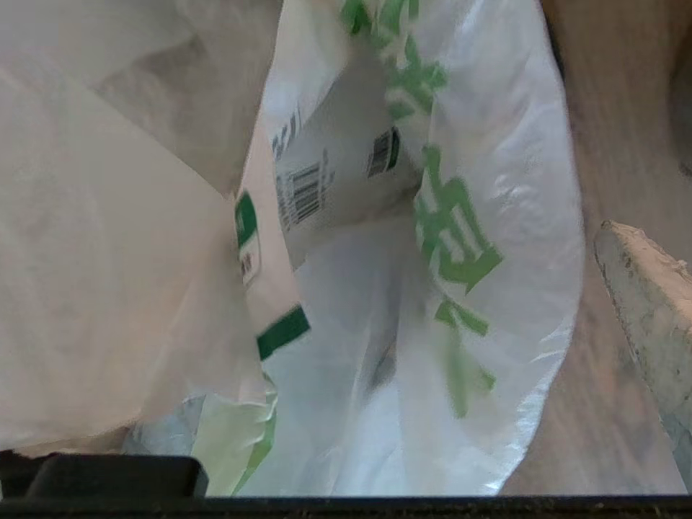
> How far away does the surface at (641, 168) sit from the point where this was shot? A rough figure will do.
Around 16 inches.
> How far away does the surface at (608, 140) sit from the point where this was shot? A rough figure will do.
Around 16 inches.
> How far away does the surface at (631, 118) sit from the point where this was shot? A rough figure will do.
Around 15 inches.
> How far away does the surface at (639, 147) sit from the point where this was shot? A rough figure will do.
Around 16 inches.
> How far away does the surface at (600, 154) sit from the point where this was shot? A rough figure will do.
Around 16 inches.
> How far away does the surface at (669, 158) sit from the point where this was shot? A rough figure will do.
Around 16 inches.
